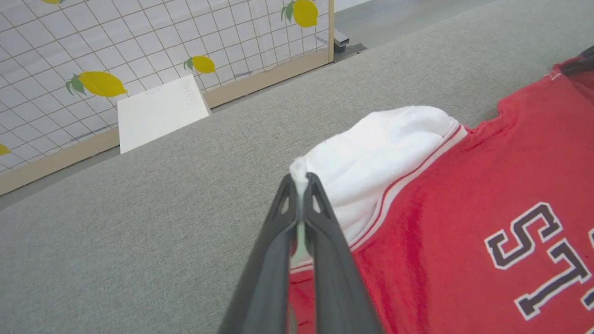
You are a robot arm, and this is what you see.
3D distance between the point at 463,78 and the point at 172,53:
66.3 centimetres.
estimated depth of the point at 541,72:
27.6 centimetres.
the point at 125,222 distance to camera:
21.6 centimetres.
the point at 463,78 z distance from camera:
28.0 centimetres.
